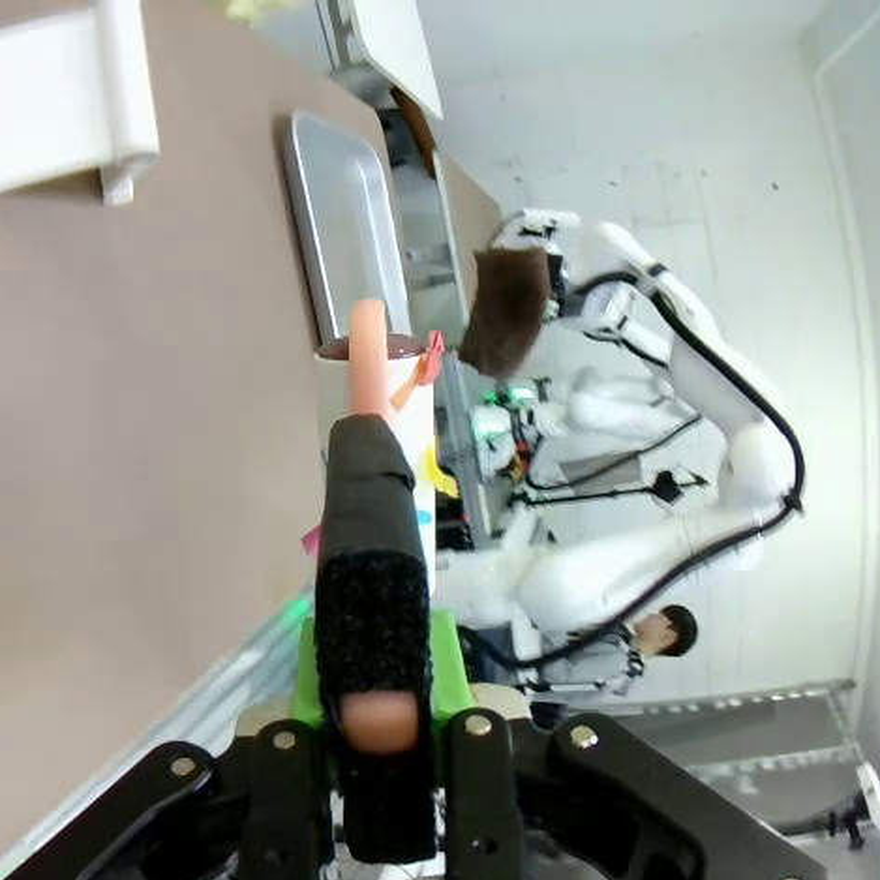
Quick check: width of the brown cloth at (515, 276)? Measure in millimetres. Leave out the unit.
83

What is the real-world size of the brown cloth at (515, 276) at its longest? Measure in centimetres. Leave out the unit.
15.5

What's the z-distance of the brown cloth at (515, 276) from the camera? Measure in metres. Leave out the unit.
0.750

